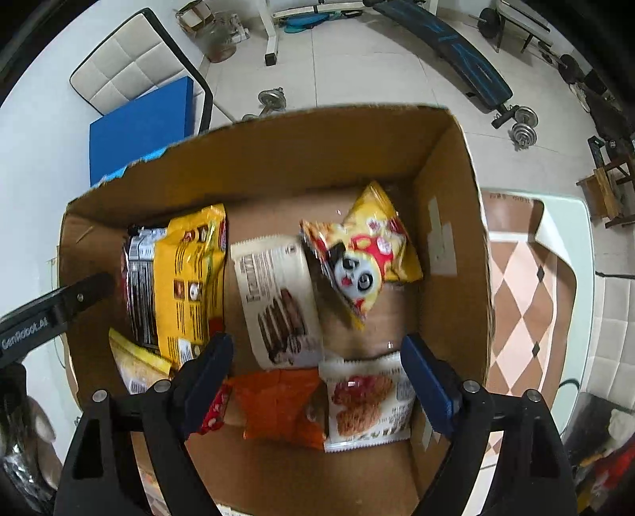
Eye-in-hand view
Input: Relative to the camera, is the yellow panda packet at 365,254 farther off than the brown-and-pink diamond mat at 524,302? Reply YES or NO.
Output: NO.
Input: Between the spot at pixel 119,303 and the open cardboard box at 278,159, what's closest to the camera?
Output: The open cardboard box at 278,159.
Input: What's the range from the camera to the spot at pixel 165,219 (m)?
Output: 0.216 metres.
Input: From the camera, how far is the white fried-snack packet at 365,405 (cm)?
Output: 16.6 centimetres.
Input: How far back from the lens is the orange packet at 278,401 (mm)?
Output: 176 millimetres.
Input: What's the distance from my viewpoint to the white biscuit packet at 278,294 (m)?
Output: 0.185 metres.
